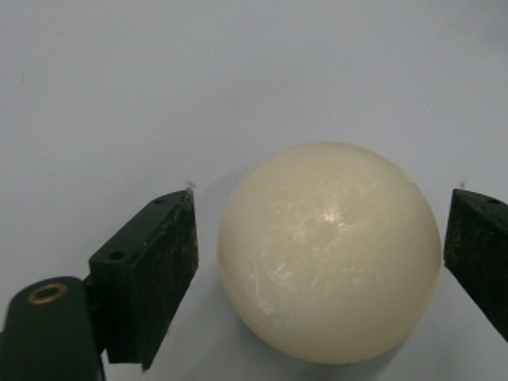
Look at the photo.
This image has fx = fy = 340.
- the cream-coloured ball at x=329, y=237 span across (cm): 6.2
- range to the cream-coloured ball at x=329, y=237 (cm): 9.4
